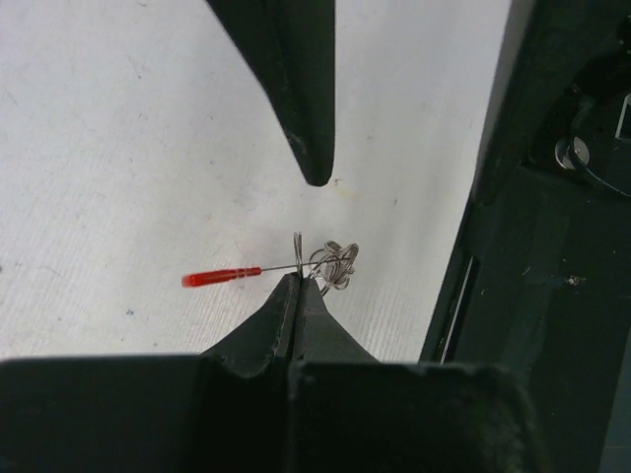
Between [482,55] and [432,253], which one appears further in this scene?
[482,55]

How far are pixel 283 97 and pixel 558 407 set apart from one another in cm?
33.1

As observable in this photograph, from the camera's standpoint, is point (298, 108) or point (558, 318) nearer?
point (298, 108)

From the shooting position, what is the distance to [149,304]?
0.29m

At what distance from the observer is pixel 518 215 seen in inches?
12.59

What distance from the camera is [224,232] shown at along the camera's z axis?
304 mm

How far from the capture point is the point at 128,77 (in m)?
0.32

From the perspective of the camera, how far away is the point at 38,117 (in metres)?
0.31

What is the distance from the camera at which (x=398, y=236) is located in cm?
31.1

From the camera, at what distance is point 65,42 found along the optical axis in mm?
316

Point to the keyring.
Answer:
[333, 265]

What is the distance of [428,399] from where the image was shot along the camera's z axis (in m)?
0.03

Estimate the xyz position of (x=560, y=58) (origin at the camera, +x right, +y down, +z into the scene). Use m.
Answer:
(0.047, -0.035, 0.073)

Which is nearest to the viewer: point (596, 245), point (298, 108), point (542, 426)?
point (298, 108)

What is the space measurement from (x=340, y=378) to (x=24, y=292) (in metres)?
0.34

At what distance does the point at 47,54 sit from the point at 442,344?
39.6cm

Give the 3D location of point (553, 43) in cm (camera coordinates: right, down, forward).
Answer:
(4.5, -3.7, 7.2)

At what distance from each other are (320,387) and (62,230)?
0.33m
